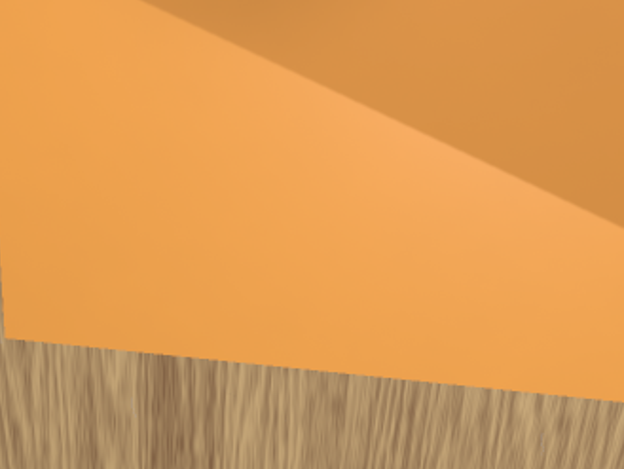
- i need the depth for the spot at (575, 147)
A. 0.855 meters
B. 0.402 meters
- B
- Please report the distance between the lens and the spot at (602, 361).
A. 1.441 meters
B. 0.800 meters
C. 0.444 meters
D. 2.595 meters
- C
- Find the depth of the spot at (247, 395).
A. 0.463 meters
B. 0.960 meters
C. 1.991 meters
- A
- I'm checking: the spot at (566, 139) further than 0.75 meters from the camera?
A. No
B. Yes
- A
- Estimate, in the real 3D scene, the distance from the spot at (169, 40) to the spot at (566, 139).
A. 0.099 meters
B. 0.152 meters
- B
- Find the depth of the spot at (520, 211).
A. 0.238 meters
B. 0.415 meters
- B
